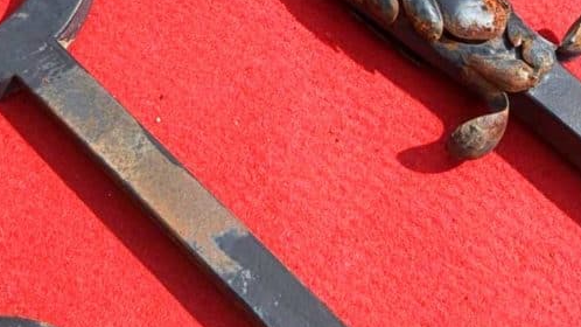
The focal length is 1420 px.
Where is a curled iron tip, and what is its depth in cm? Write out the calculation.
Position in the image: (481, 131)
Opposite edges: (453, 157), (508, 105)
Span in pixels = sqrt((508 - 453)^2 + (157 - 105)^2) = 76 px
Physical span ≈ 3.0 cm
Distance from the camera = focal length * physical span / span in pixels = 1420 * 3.0 / 76 = 56.1 cm
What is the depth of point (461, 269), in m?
0.57
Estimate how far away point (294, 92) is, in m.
0.59
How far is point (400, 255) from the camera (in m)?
0.57
